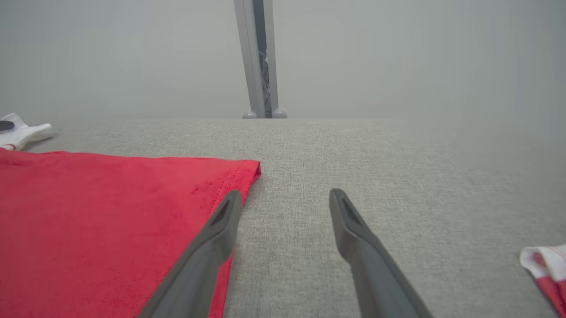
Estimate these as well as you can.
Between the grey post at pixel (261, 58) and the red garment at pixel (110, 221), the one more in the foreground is the red garment.
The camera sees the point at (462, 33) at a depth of 420 millimetres.
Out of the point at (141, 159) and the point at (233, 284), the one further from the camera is the point at (141, 159).
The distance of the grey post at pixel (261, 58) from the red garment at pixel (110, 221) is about 470 millimetres.
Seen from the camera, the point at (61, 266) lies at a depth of 116 millimetres.
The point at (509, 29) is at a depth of 402 millimetres.
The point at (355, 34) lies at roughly 448 millimetres from the camera.
